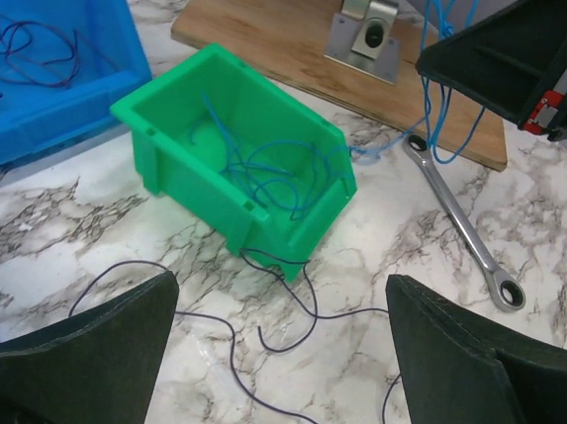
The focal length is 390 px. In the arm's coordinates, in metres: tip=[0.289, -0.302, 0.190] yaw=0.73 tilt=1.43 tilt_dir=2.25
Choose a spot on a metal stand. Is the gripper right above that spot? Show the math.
Metal stand: at (360, 43)
Going straight down, the gripper lands at: (223, 375)
Offset right in the picture ≈ 0.126 m
Offset up in the picture ≈ 0.399 m
Picture right, in the arm's axes = (cos(yaw), sin(yaw)) = (cos(0.73), sin(0.73)) = (0.745, 0.667)
Picture up, in the arm's axes = (-sin(yaw), cos(yaw)) = (-0.667, 0.745)
Move = offset right × picture right + offset up × picture up = 0.126 × (0.745, 0.667) + 0.399 × (-0.667, 0.745) = (-0.172, 0.381) m
Target = tip + move = (0.289, -0.302) + (-0.172, 0.381) = (0.117, 0.079) m
Length of the move = √((-0.172)² + 0.381²) = 0.418 m
Lined up (within 0.02 m)? 0.418 ≥ 0.02, so no
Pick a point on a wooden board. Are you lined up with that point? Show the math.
Wooden board: at (276, 32)
Going straight down, the gripper lands at: (223, 375)
Offset right in the picture ≈ 0.021 m
Offset up in the picture ≈ 0.405 m
Picture right, in the arm's axes = (cos(yaw), sin(yaw)) = (cos(0.73), sin(0.73)) = (0.745, 0.667)
Picture up, in the arm's axes = (-sin(yaw), cos(yaw)) = (-0.667, 0.745)
Move = offset right × picture right + offset up × picture up = 0.021 × (0.745, 0.667) + 0.405 × (-0.667, 0.745) = (-0.254, 0.316) m
Target = tip + move = (0.289, -0.302) + (-0.254, 0.316) = (0.035, 0.014) m
Length of the move = √((-0.254)² + 0.316²) = 0.405 m
Lined up (within 0.02 m)? 0.405 ≥ 0.02, so no
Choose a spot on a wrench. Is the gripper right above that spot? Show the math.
Wrench: at (506, 291)
Going straight down, the gripper lands at: (223, 375)
Offset right in the picture ≈ 0.289 m
Offset up in the picture ≈ 0.101 m
Picture right, in the arm's axes = (cos(yaw), sin(yaw)) = (cos(0.73), sin(0.73)) = (0.745, 0.667)
Picture up, in the arm's axes = (-sin(yaw), cos(yaw)) = (-0.667, 0.745)
Move = offset right × picture right + offset up × picture up = 0.289 × (0.745, 0.667) + 0.101 × (-0.667, 0.745) = (0.148, 0.268) m
Target = tip + move = (0.289, -0.302) + (0.148, 0.268) = (0.437, -0.034) m
Length of the move = √(0.148² + 0.268²) = 0.306 m
Lined up (within 0.02 m)? 0.306 ≥ 0.02, so no
